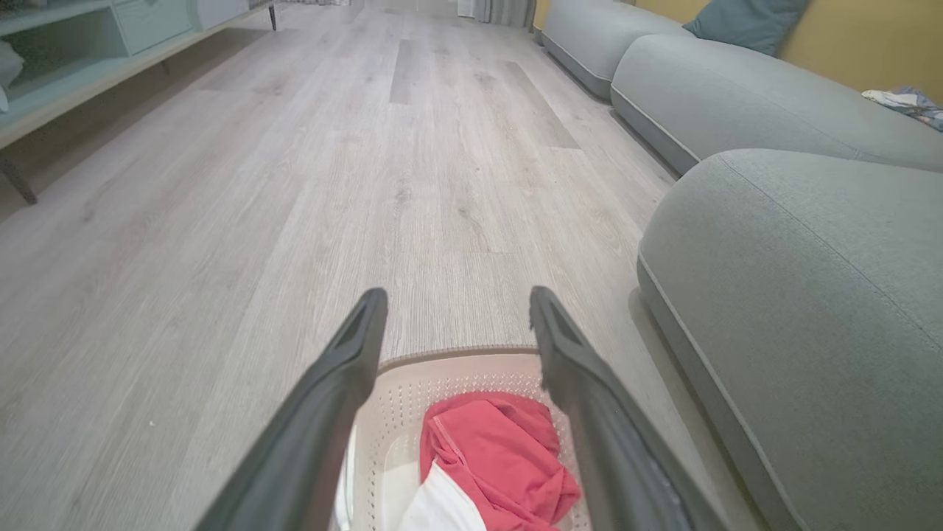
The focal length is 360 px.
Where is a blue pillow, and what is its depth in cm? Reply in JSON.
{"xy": [751, 24], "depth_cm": 139.8}
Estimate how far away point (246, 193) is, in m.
0.89
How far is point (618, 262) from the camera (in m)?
0.86
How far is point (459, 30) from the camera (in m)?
2.72
